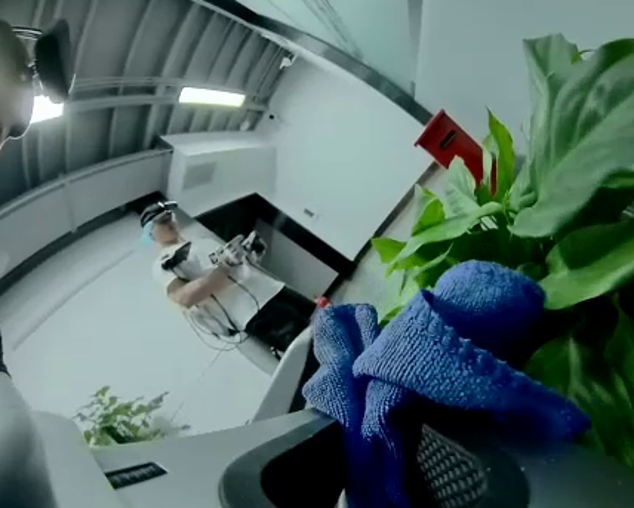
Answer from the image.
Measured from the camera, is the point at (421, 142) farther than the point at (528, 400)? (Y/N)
Y.
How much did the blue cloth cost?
The photo doesn't show what the cloth cost, so I can't tell.
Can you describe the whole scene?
The camera is tilted, looking across a room with white walls and a grey ribbed ceiling with bright lights. A textured blue cloth and a large green plant fill the right side of the foreground, with a red object behind the leaves. Farther back, a person in a light top and dark bottoms wears something on their head and holds a device with cables hanging nearby, and another leafy plant is at the lower left.
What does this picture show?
A tilted view of a white-walled room shows a blue cloth beside a leafy green plant in the foreground and a person wearing a headset and holding a device in the background.
